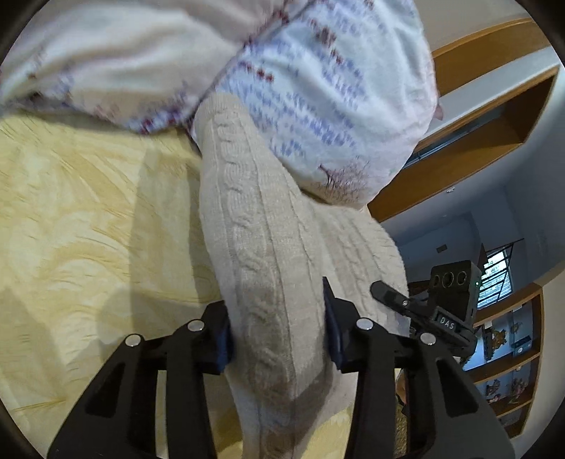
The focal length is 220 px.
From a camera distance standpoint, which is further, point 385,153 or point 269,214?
point 385,153

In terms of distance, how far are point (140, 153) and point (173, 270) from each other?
105 millimetres

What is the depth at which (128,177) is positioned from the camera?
0.14 m

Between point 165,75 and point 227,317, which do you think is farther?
point 165,75

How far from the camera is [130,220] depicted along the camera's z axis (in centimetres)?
12.9

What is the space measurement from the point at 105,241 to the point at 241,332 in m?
0.11

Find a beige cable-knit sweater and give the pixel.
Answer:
[261,226]

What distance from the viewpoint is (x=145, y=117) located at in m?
0.15

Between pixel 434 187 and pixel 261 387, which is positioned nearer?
pixel 261 387

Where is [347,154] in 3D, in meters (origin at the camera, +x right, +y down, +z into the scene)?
(0.087, -0.099, 0.269)

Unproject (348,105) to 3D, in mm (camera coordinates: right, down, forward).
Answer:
(75, -141, 211)

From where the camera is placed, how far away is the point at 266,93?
0.590 feet

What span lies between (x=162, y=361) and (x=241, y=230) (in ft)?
0.21

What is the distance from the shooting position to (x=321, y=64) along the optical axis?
176mm

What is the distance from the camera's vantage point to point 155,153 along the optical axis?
0.16 metres

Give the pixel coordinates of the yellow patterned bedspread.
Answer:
(87, 219)

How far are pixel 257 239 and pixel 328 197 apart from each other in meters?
0.28

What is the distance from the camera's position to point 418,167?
1.42 metres

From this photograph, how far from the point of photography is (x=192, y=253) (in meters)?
0.16
